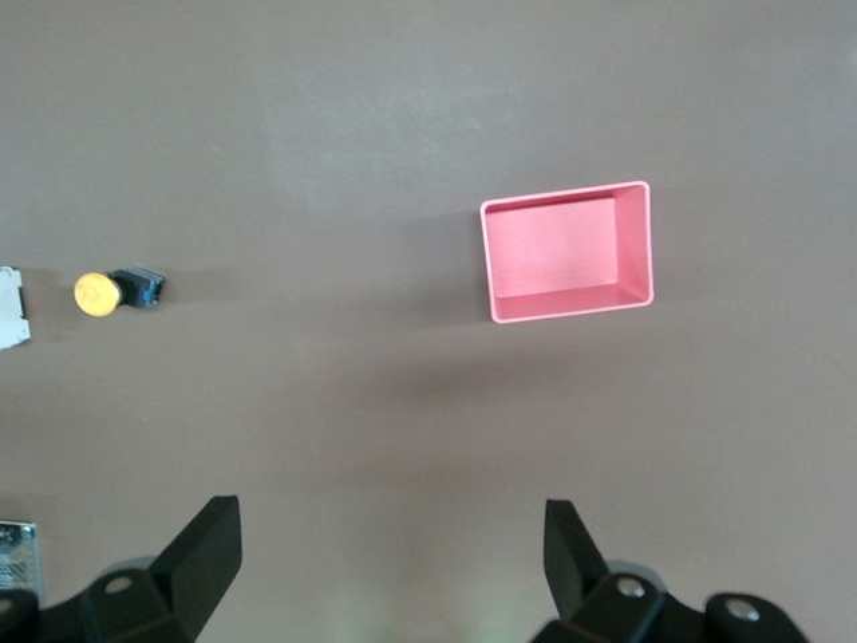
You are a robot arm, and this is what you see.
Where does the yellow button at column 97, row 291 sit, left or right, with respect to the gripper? left
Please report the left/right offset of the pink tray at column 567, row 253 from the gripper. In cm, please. right by 15 cm
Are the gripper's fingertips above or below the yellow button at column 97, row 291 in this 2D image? below
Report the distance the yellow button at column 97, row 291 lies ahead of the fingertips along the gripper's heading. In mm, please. 304 mm
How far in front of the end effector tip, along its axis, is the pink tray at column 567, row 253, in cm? 37 cm
